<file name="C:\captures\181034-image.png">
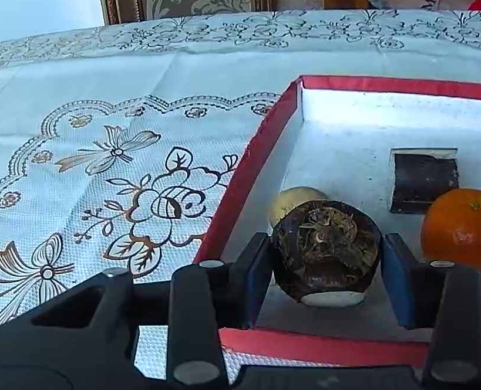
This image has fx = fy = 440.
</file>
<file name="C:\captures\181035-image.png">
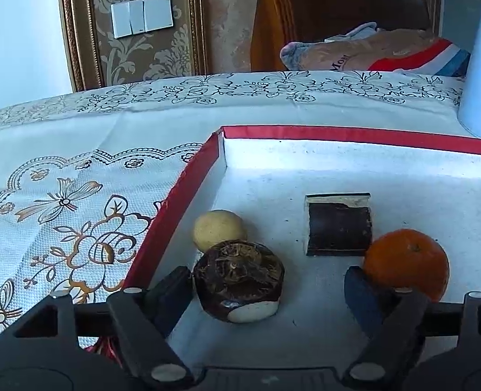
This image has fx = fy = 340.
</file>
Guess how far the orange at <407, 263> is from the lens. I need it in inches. Roughly 5.1 in.
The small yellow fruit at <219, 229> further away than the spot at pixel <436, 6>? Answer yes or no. No
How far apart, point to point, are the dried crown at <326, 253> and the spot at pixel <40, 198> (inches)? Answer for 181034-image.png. approx 8.0 in
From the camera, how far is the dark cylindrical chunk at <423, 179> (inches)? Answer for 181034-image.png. I'd say 7.7 in.
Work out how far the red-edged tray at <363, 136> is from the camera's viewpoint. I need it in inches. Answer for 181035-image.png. Roughly 9.3 in.
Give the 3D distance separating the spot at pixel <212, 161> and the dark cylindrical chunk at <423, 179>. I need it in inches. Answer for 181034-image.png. It's about 5.3 in.
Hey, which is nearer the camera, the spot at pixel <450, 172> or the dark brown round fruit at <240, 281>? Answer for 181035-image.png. That's the dark brown round fruit at <240, 281>.
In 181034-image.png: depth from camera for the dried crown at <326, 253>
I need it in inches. Looks like 5.4 in.
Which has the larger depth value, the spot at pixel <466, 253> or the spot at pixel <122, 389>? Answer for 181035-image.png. The spot at pixel <466, 253>, it's more distant.
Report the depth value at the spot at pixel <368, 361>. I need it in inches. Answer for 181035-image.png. The camera is 2.4 in from the spot at pixel <368, 361>.
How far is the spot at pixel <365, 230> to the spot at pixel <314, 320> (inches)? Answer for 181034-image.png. Close to 2.1 in.
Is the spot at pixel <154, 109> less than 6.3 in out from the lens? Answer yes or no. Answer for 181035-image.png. No
